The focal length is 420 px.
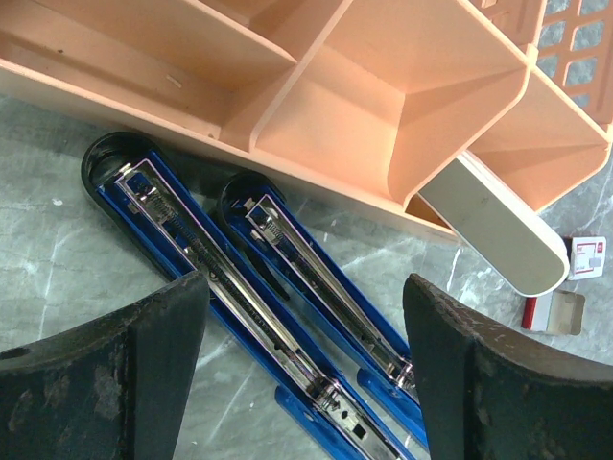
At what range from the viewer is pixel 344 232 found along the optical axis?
0.732ft

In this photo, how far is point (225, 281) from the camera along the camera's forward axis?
0.169 meters

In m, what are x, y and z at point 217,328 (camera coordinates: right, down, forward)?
(-0.040, 0.045, 0.188)

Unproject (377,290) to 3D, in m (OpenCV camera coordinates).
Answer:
(0.041, 0.035, 0.240)

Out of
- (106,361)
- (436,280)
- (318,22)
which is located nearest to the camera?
(106,361)

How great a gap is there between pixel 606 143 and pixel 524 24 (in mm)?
83

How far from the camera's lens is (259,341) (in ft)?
0.583

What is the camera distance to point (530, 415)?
59 millimetres

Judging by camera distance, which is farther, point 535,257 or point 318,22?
point 535,257

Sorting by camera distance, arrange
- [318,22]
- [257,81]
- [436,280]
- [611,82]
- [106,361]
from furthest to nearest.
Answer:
[436,280]
[611,82]
[257,81]
[318,22]
[106,361]

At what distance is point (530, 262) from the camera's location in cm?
19.1

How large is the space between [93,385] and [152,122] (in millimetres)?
80

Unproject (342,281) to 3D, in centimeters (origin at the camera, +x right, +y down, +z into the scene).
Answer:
(1.8, 2.5, 20.2)

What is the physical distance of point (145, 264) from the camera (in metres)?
0.169

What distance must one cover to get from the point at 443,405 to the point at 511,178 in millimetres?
174

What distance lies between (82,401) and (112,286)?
3.85 inches

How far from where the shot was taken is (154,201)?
153 millimetres

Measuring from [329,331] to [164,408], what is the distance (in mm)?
114

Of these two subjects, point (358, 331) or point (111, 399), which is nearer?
point (111, 399)

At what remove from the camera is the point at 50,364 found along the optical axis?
6.8 centimetres

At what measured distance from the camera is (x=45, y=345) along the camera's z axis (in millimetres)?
83

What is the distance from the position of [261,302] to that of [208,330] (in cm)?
3.0

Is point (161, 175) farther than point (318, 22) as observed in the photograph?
Yes
